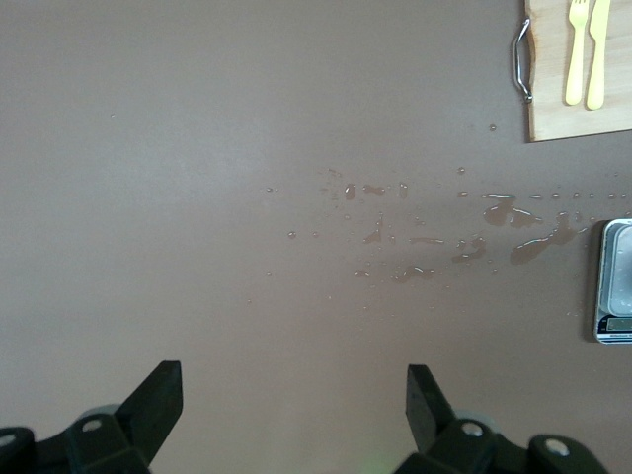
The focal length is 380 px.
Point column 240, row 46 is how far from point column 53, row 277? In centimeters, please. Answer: It's about 48 cm.
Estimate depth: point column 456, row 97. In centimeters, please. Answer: It's about 57 cm away.
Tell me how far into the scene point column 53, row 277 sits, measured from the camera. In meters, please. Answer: Around 0.63 m.
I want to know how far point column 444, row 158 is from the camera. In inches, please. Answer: Close to 23 in.
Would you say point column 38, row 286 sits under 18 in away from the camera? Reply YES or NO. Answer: NO
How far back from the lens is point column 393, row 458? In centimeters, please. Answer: About 68 cm.
